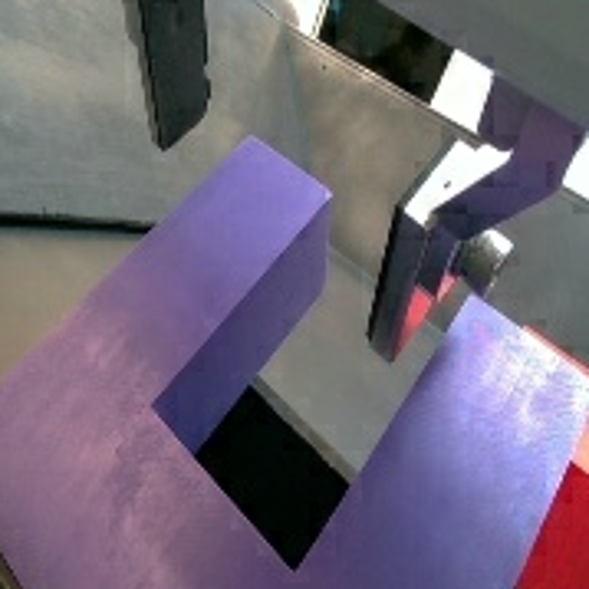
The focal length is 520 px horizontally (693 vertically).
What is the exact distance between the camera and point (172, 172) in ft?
1.23

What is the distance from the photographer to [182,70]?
0.22 metres

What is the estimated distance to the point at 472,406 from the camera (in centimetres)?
15.8

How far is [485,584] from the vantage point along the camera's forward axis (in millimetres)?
133

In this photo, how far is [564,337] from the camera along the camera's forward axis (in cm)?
49.8

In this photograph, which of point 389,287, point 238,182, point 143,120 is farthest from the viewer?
point 143,120

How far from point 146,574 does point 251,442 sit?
38 millimetres

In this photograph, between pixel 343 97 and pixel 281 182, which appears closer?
pixel 281 182

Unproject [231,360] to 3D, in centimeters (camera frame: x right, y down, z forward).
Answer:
(-1.6, 1.3, 12.9)

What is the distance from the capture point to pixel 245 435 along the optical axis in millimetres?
145

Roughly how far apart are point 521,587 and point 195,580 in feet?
0.55

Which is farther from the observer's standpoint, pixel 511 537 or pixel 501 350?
pixel 501 350

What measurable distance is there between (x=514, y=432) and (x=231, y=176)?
125 mm

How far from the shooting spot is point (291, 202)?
6.48 inches

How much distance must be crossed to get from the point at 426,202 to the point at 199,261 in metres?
0.07

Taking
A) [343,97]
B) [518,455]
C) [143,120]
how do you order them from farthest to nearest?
[343,97] → [143,120] → [518,455]

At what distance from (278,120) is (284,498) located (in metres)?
0.45

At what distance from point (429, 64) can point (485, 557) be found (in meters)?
1.45

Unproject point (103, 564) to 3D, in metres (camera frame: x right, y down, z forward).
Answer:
(-0.050, 0.053, 0.127)

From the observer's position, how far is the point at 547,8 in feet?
0.29

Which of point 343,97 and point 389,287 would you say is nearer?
point 389,287

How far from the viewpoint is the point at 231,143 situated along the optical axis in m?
0.46

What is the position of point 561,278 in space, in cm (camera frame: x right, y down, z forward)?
(24.7, -1.1, 50.1)
